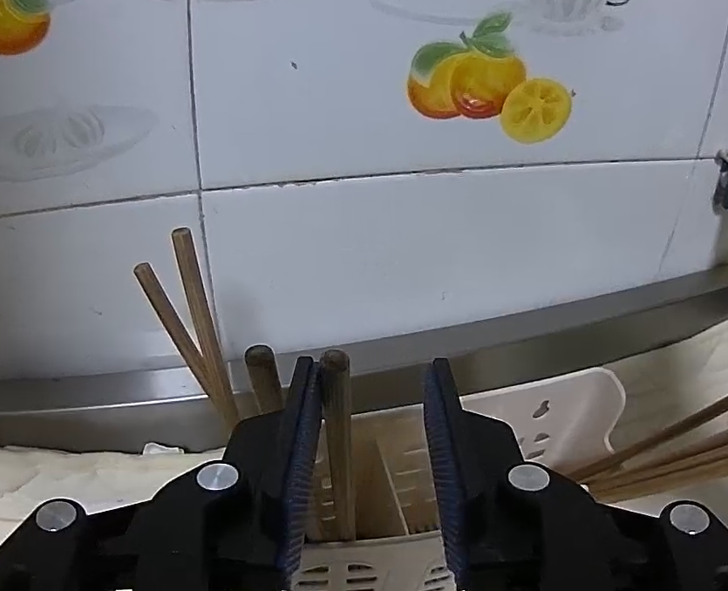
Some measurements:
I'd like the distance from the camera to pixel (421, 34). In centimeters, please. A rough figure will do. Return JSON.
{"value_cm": 22}
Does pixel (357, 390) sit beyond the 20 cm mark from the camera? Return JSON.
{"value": true}
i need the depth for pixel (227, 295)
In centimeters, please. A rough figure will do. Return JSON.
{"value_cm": 28}
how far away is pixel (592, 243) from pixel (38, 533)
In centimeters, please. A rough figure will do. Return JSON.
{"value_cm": 35}
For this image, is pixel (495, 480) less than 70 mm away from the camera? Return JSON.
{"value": false}
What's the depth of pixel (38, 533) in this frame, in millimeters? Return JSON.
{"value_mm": 64}
